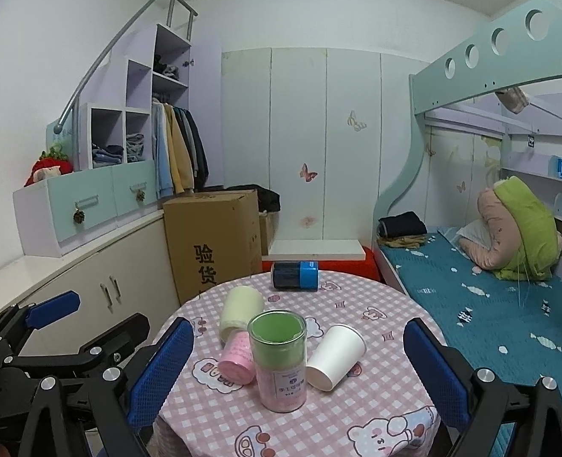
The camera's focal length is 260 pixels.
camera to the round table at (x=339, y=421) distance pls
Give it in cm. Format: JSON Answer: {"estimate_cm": 26.7}
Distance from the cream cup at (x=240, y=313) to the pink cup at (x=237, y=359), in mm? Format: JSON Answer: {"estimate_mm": 103}
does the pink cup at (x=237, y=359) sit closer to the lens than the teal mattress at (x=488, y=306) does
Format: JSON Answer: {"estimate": true}
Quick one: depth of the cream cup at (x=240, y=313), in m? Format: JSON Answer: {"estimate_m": 0.427}
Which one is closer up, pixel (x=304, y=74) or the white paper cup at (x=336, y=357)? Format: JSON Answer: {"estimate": "white paper cup at (x=336, y=357)"}
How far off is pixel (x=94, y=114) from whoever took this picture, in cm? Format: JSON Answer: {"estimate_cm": 92.6}
